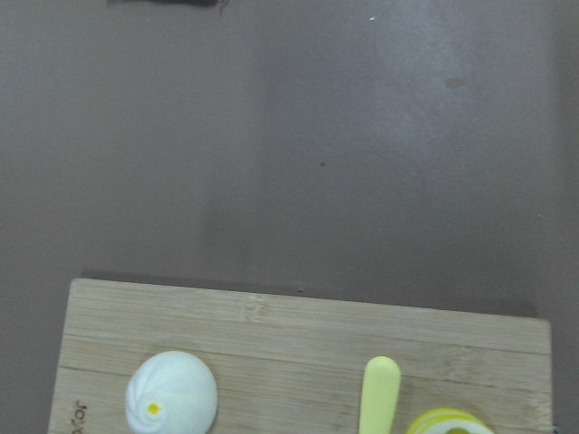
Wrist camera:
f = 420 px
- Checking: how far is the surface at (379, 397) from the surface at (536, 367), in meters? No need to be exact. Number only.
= 0.10
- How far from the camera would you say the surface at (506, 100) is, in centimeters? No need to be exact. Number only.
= 30
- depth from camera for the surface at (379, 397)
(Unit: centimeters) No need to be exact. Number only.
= 26
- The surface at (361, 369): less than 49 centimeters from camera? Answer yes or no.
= yes
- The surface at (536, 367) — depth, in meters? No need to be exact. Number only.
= 0.25
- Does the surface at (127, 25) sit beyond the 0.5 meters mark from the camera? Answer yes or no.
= no
